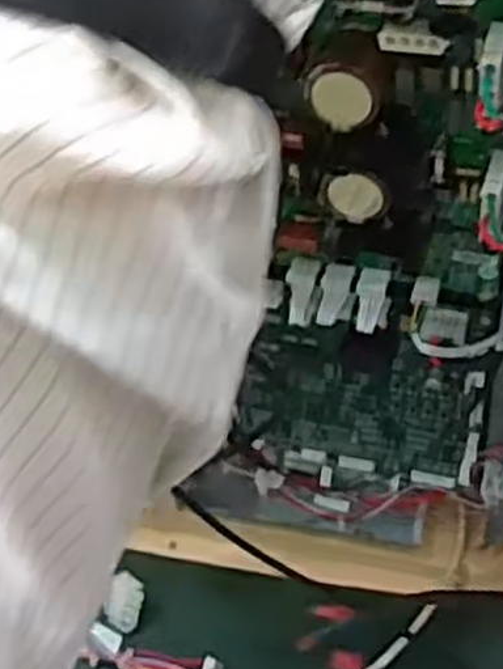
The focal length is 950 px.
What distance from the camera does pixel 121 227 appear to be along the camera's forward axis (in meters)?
0.196

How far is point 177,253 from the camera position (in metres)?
0.202

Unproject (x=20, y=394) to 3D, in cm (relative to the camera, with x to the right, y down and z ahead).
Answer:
(-4.7, 1.2, 19.9)

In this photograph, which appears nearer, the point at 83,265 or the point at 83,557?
the point at 83,265

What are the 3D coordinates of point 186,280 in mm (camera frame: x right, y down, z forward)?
(-14, -12, 206)

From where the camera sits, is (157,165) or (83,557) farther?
(83,557)

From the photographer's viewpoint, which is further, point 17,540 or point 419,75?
point 419,75

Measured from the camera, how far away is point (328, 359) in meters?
0.586

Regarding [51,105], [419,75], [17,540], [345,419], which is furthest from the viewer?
[345,419]

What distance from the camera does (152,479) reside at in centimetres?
25.0

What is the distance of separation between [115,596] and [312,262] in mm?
286

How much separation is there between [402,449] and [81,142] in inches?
19.29

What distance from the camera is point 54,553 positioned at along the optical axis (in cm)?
21.4

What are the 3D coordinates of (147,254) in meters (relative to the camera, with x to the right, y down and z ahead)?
(-0.022, -0.017, 0.199)

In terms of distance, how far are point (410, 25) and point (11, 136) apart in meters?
0.260

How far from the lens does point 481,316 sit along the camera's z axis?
52.3 centimetres

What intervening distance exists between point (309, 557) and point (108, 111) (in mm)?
540

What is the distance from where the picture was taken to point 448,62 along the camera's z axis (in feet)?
1.335

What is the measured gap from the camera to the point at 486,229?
0.428 metres

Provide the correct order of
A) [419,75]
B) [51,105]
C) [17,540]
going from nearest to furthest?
1. [51,105]
2. [17,540]
3. [419,75]

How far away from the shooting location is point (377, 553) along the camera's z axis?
26.78 inches

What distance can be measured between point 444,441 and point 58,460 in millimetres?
439

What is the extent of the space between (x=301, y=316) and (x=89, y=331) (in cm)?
33.4
